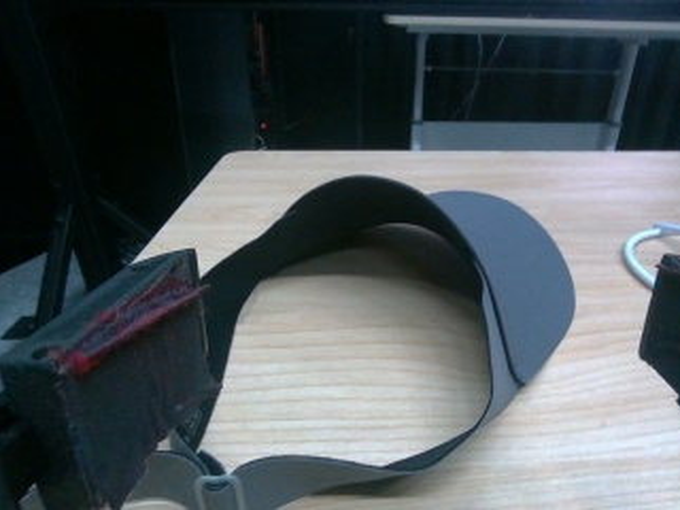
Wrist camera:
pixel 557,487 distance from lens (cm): 14.9
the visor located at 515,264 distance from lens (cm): 24.0
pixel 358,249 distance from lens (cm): 31.3
